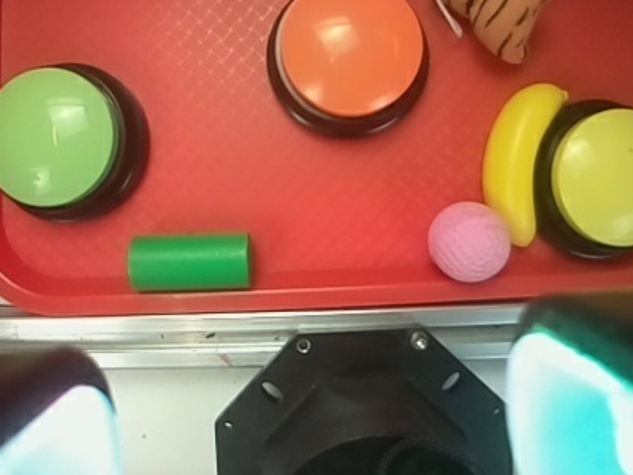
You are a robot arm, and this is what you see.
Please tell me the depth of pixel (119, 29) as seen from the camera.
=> 0.277 m
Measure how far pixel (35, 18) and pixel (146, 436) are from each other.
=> 0.241 m
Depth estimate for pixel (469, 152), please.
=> 0.285 m
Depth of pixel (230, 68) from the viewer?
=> 0.280 m
